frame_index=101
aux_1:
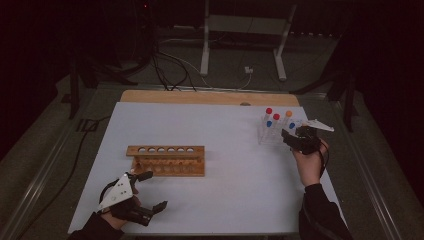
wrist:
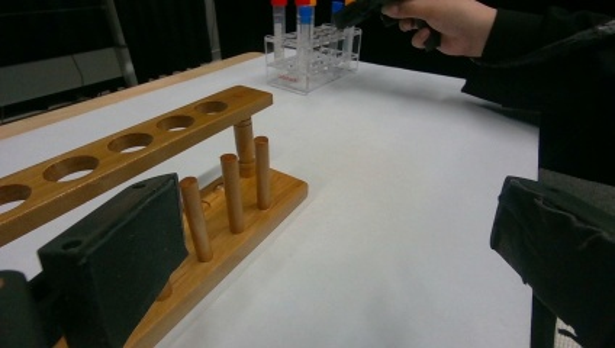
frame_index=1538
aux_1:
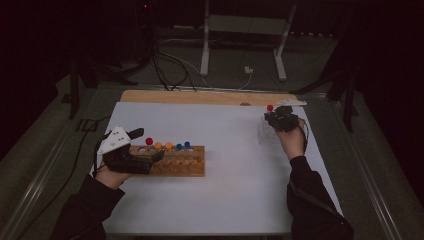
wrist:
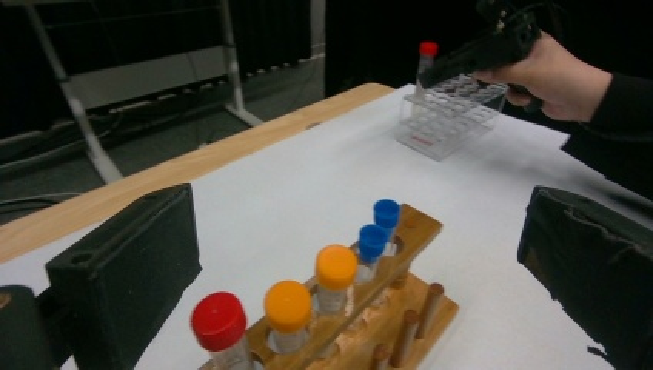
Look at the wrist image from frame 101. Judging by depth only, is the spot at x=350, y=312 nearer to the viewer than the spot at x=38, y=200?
No.
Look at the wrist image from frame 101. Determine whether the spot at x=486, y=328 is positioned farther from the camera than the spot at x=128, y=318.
Yes.
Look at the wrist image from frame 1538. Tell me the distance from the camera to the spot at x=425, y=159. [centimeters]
It's 47.3 cm away.
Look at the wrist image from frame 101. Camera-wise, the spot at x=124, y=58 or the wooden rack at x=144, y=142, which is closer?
Should be the wooden rack at x=144, y=142.
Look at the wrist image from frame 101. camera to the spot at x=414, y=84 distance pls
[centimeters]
The camera is 51.9 cm from the spot at x=414, y=84.
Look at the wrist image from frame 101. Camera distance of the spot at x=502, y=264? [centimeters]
The spot at x=502, y=264 sits about 21.4 cm away.
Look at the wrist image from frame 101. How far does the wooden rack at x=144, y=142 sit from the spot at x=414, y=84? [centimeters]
About 45.1 cm apart.
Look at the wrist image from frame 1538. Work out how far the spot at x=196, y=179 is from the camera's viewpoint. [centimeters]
Around 42.7 cm.
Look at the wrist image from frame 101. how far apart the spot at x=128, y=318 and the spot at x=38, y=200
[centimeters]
The distance is about 9.8 cm.
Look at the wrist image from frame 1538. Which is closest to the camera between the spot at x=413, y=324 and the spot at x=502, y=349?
The spot at x=413, y=324 is closer.
